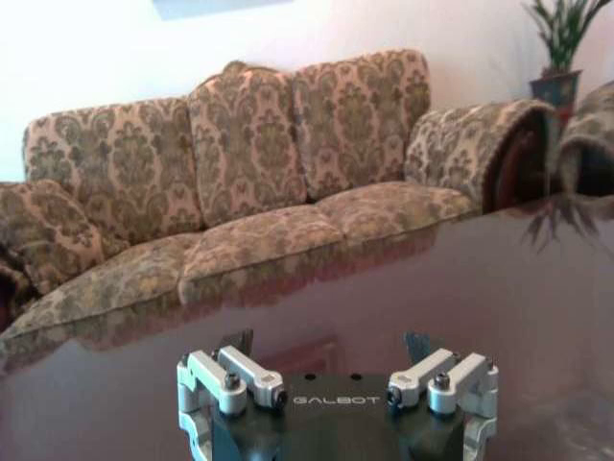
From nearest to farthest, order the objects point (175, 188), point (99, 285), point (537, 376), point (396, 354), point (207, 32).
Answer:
point (537, 376)
point (396, 354)
point (99, 285)
point (175, 188)
point (207, 32)

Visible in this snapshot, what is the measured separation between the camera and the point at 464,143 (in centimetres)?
122.1

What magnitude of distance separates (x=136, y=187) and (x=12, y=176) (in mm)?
710

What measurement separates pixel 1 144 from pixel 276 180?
4.732 ft

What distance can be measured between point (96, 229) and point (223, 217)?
515 millimetres

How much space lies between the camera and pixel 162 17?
5.401ft

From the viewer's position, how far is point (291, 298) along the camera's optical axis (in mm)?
582

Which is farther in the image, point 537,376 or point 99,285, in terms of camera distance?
point 99,285

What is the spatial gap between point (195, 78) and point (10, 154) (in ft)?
3.259

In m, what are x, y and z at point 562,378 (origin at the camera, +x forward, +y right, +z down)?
(0.302, 0.246, 0.104)

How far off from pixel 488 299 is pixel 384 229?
0.612 metres

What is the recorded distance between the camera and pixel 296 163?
1.563 meters

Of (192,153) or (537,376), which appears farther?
(192,153)

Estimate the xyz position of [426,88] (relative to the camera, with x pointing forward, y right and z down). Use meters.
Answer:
(1.641, 0.610, -0.584)

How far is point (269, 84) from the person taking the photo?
1562mm

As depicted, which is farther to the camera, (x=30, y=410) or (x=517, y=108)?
(x=517, y=108)

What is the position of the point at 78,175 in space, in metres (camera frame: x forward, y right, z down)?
(1.396, -1.049, -0.208)

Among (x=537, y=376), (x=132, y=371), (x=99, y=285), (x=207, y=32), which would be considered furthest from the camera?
(x=207, y=32)

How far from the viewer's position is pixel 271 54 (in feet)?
5.819

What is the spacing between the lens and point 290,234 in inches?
42.02

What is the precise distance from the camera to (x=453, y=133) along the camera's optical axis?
130.7 centimetres

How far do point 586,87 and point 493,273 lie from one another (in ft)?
7.945

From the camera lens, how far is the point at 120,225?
141.1 cm
